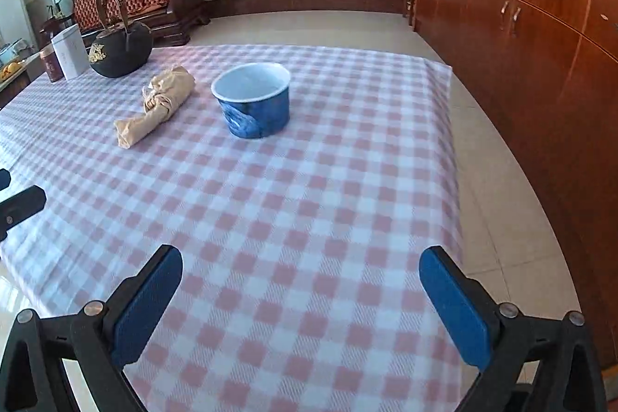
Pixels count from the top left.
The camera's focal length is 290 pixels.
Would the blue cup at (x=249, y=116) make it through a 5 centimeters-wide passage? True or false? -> False
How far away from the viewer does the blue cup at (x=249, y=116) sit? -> About 0.266 meters
